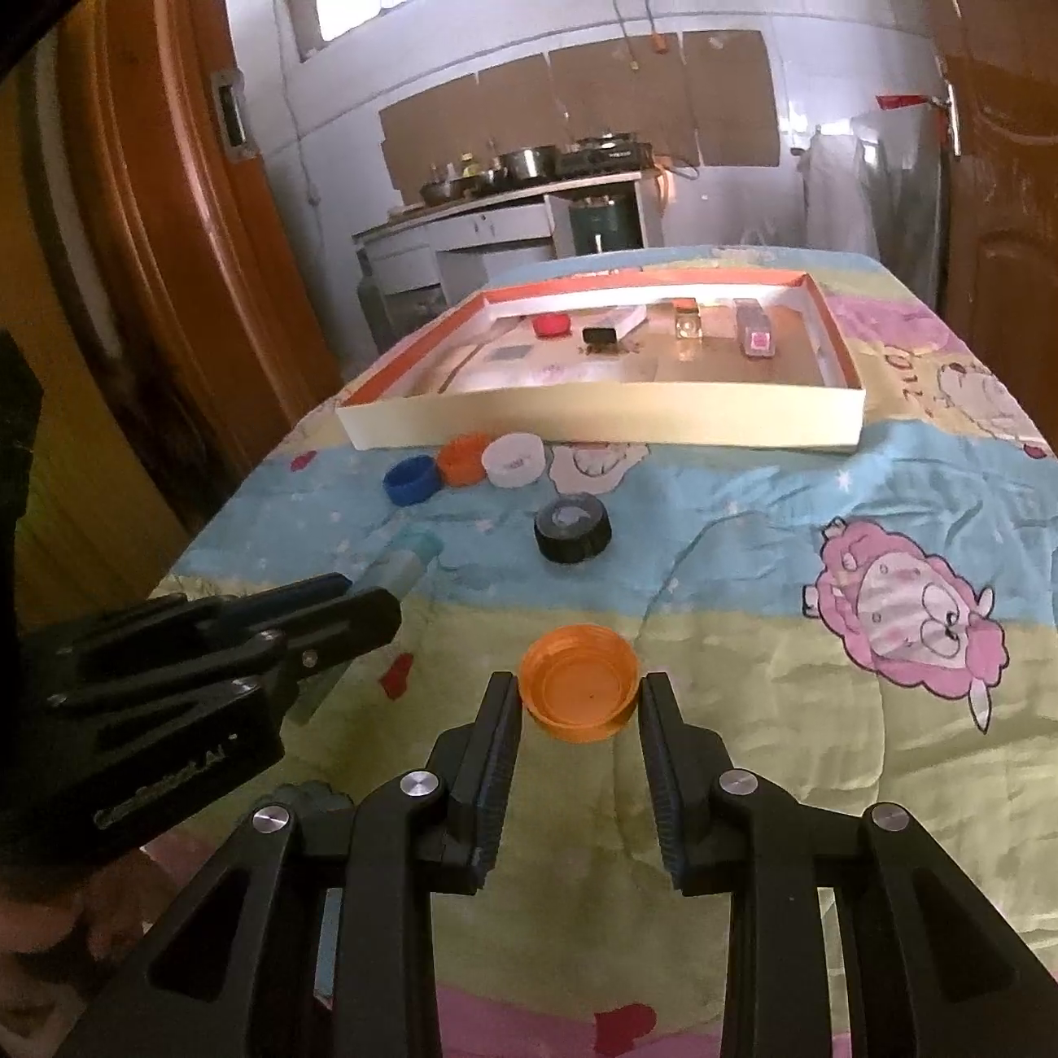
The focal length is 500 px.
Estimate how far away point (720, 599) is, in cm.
16.5
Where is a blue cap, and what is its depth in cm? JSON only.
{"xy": [413, 479], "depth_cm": 25.4}
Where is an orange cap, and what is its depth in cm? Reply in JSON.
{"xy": [576, 674], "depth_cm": 12.3}
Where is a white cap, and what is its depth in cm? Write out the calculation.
Position in the image: (513, 461)
Opposite edges: (484, 467), (544, 452)
Size in pixels = √((544 - 484)² + (467 - 452)²) = 62 px
True size ≈ 3.0 cm
Distance from the camera = focal length × true size / size in pixels = 500 × 3.0 / 62 = 24.2 cm
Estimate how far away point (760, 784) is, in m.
0.08
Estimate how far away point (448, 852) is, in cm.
6.7
